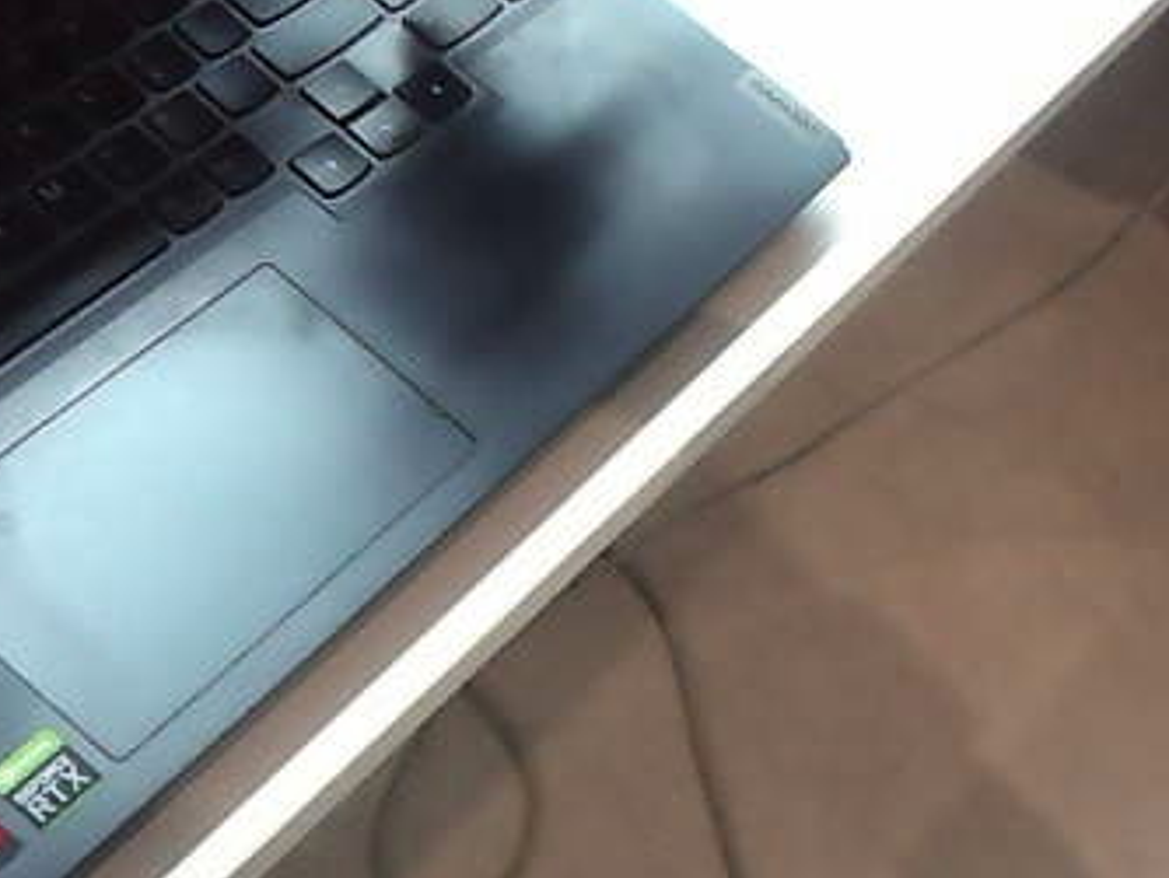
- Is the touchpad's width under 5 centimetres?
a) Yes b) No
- b)
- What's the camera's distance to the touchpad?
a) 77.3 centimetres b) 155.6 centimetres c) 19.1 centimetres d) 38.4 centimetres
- d)
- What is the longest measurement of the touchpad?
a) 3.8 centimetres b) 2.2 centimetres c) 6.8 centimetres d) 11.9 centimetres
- d)
